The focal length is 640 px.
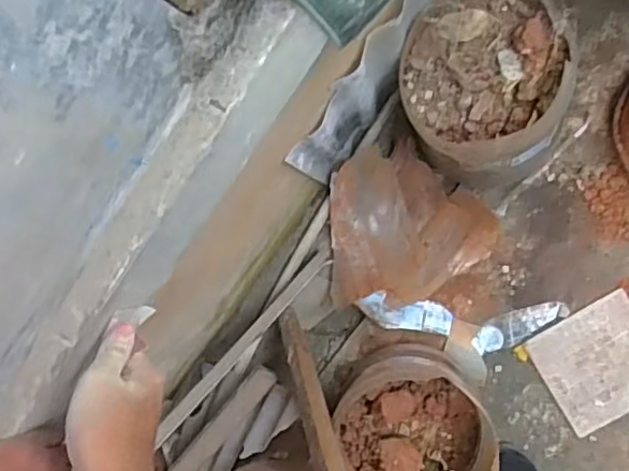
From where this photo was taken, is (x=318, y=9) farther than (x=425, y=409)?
No

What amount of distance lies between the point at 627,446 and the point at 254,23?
1.026 meters

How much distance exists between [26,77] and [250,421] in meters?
0.867

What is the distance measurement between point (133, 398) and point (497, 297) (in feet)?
2.767

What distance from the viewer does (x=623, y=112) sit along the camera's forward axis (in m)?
1.052

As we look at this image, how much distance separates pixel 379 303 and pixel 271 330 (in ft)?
0.731

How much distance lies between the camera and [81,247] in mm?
454

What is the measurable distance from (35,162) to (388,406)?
760 mm

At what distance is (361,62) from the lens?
0.818 m

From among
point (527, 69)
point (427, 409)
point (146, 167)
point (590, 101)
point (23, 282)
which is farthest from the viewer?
point (590, 101)

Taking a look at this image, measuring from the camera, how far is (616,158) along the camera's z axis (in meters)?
1.111

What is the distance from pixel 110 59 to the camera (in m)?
0.357

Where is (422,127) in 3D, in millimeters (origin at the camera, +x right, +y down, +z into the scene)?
(163, -162, 963)

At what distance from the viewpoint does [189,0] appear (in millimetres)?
391

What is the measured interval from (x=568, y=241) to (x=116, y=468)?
3.085 feet

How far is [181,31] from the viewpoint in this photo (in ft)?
1.324

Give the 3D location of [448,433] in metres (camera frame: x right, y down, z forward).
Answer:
(0.217, 0.322, 1.015)

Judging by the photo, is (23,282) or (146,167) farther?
(146,167)

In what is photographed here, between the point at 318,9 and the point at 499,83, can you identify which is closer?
the point at 318,9

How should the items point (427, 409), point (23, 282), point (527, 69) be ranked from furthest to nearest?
1. point (427, 409)
2. point (527, 69)
3. point (23, 282)

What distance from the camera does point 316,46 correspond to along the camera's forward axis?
0.522 m

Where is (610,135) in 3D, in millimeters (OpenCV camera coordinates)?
(525, -178, 1112)

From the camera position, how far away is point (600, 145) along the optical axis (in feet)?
3.674
